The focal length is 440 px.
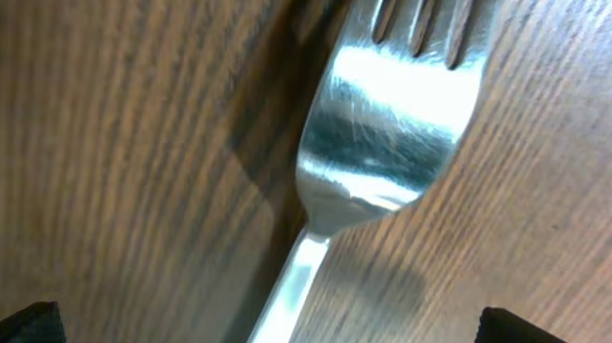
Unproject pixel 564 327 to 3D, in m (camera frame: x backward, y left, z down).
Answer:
(-0.120, -0.068, 0.041)

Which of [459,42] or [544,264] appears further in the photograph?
[544,264]

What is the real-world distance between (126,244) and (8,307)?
0.04 m

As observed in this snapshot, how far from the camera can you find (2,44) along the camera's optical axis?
0.255ft

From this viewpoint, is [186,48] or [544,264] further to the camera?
[544,264]

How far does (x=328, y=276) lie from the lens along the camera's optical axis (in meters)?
0.11

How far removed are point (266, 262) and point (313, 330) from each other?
1.01 inches

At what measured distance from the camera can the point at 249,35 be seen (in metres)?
0.08

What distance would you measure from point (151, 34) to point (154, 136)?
2.1 centimetres

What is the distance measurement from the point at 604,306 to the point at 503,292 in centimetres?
2.7

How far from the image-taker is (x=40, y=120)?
3.35 inches

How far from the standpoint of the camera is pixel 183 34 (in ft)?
0.26

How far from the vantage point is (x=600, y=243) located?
0.11 meters

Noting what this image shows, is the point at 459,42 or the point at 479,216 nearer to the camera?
the point at 459,42

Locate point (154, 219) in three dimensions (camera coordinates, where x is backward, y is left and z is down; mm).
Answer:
(-97, 35, 11)

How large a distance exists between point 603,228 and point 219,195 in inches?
3.51

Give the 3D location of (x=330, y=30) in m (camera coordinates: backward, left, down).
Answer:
(-0.082, -0.004, -0.027)

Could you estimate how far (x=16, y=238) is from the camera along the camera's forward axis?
0.316ft

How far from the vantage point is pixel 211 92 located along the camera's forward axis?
3.37 inches

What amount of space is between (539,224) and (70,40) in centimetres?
10.9

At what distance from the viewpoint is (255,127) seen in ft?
0.29
